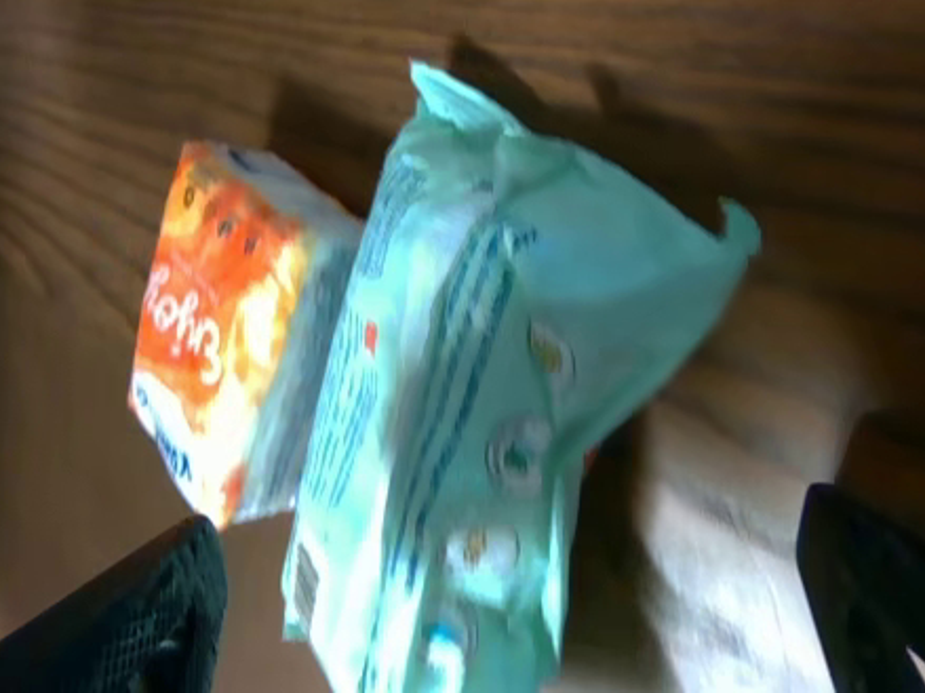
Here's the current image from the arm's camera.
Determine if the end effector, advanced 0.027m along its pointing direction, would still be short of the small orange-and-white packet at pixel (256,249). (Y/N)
Y

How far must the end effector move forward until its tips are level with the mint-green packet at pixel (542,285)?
14mm

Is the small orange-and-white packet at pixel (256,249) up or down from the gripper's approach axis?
up

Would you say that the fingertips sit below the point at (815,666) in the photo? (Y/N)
N

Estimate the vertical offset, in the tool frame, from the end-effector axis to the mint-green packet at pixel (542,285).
up by 36mm

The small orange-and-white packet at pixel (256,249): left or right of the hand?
left

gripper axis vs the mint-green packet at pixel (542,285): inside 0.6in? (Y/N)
N

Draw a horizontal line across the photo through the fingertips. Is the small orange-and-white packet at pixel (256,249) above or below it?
above

